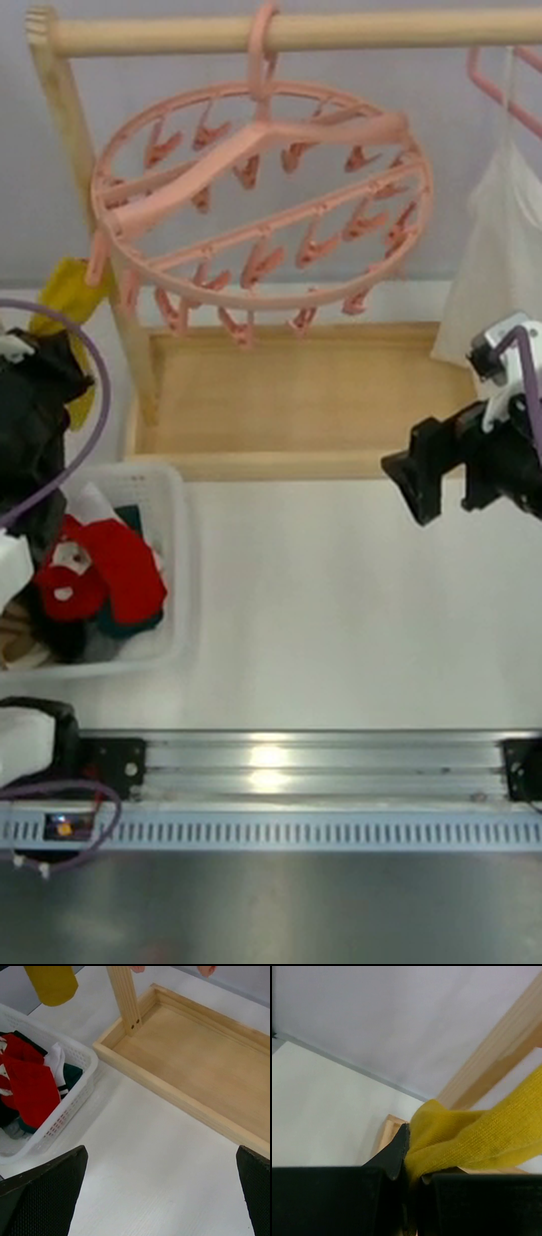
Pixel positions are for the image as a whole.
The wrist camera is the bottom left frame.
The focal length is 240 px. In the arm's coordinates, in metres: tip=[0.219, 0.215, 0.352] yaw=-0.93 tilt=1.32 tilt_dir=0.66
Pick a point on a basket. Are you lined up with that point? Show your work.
Basket: pixel (74, 1047)
Where the gripper would land if it went straight down: (176, 1206)
Error right in the image ≈ -0.199 m
Error up in the image ≈ 0.297 m
Image right, in the arm's axes = (cos(yaw), sin(yaw)) = (cos(-0.93), sin(-0.93)) = (0.598, -0.802)
Image up, in the arm's axes = (-sin(yaw), cos(yaw)) = (0.802, 0.598)
Move = error right × image right + error up × image up = -0.199 × (0.598, -0.802) + 0.297 × (0.802, 0.598) = (0.119, 0.337) m
New position = tip + move = (0.219, 0.215) + (0.119, 0.337) = (0.338, 0.552) m
Distance to move = √(0.119² + 0.337²) = 0.357 m
Lined up (within 0.02 m)? 0.357 ≥ 0.02, so no
